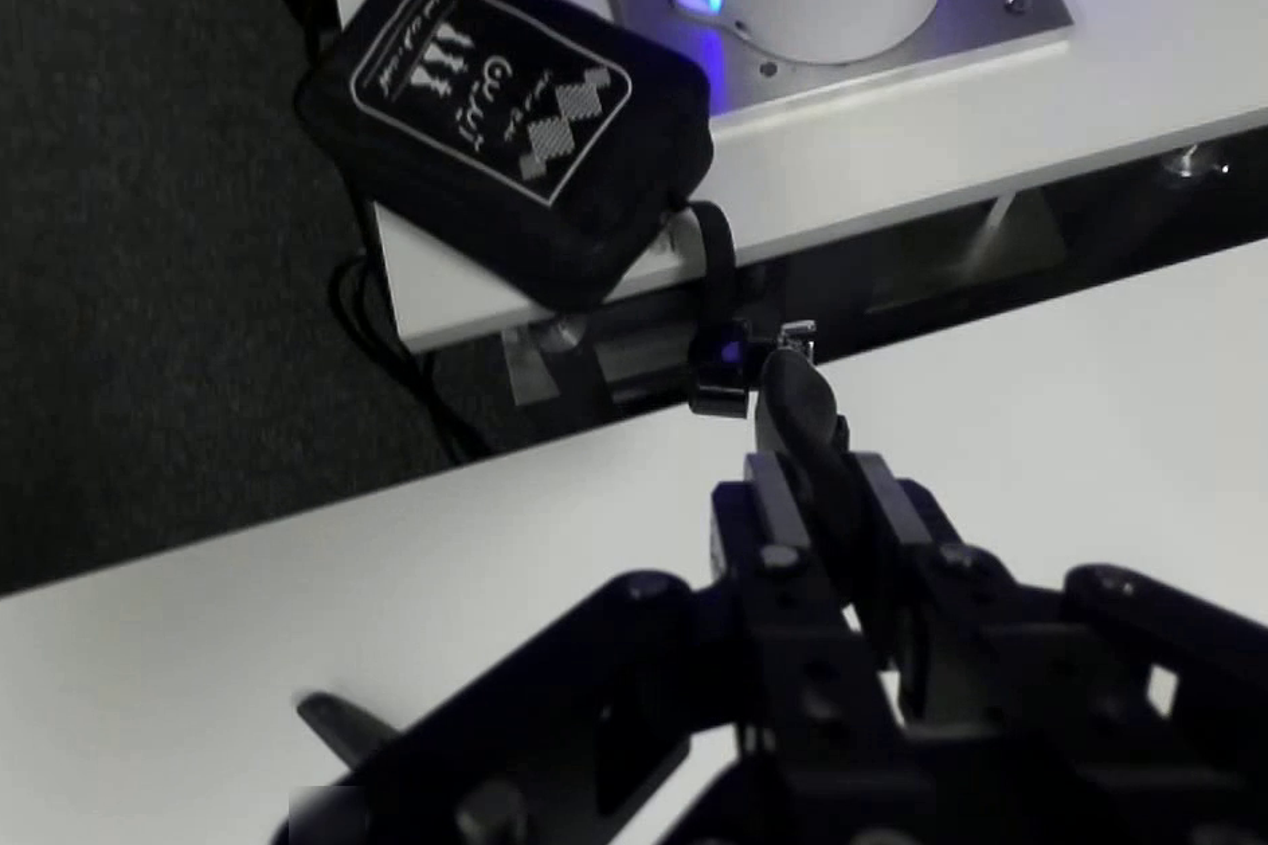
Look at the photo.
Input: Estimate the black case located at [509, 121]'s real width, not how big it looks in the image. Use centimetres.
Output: 14.7 cm
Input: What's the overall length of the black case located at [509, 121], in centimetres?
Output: 21.4 cm
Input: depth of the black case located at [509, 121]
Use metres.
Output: 0.478 m
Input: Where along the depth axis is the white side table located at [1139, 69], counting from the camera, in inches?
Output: 21.5 in
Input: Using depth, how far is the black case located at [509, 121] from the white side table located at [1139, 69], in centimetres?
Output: 37.5 cm
